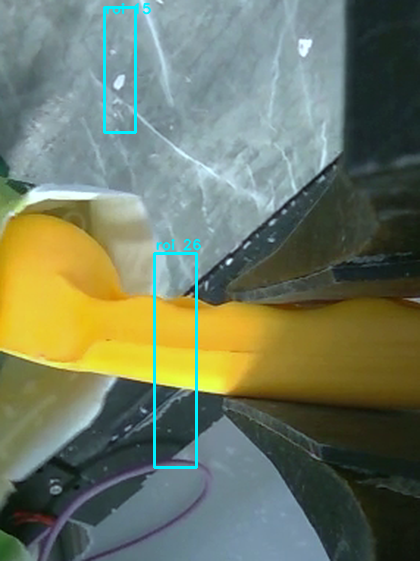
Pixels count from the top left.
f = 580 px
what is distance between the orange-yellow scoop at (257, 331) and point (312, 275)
approximately 0.041m
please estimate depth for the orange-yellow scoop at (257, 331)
approximately 0.129m
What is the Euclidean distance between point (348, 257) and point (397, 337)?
approximately 0.048m
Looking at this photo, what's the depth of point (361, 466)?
approximately 0.071m
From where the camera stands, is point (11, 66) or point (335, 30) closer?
point (11, 66)
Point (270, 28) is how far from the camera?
approximately 0.327m
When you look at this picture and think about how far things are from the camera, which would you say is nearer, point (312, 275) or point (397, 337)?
point (312, 275)
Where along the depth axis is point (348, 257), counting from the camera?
approximately 0.072m
